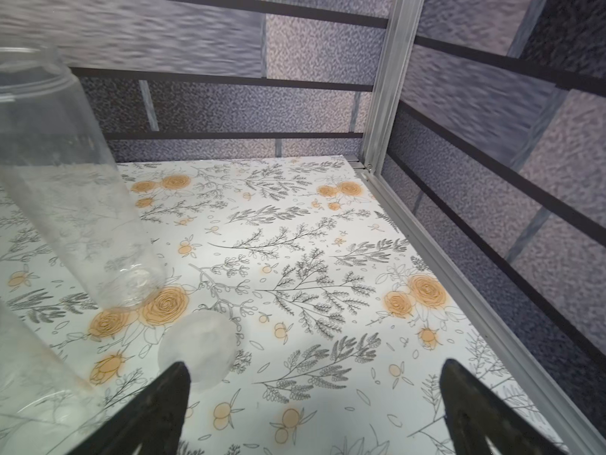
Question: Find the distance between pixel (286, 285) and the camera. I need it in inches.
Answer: 10.3 in

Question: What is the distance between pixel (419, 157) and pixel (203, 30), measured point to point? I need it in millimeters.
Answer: 387 mm

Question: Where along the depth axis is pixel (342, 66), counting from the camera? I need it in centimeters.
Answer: 45.8 cm

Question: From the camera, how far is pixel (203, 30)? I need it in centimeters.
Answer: 38.3 cm

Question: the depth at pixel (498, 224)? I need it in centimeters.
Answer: 30.5 cm

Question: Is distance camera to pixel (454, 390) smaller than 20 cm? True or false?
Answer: True

